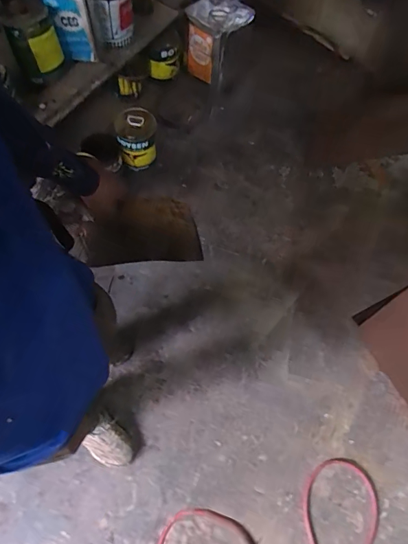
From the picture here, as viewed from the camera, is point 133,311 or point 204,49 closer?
point 133,311

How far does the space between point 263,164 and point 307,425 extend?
45.80 inches

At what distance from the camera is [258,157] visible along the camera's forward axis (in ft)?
6.401

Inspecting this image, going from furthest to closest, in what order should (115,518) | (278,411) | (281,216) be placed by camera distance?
1. (281,216)
2. (278,411)
3. (115,518)

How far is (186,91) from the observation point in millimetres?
2188

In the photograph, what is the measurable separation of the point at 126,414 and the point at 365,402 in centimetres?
83.2

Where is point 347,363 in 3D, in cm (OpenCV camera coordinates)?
(52.2, 33.4, 150.9)

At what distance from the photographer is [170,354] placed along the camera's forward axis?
149.0cm

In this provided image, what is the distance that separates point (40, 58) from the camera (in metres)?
1.450

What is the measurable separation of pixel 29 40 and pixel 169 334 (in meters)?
1.124

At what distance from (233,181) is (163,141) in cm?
36.5

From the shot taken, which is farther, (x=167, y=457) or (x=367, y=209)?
(x=367, y=209)

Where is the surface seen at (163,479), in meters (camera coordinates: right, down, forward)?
(-0.128, 0.650, 1.298)

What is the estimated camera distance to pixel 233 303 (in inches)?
62.18

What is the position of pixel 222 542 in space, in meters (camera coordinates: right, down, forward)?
(0.055, 0.815, 1.244)

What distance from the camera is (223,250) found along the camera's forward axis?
166.0 cm

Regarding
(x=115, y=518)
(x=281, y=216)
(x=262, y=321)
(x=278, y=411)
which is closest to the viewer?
(x=115, y=518)

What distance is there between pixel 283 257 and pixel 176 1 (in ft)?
4.521

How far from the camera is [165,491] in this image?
1286mm

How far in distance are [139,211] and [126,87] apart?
55.14 inches

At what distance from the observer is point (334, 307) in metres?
1.583

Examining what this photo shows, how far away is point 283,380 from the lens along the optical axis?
1.473m

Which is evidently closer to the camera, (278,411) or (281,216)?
(278,411)
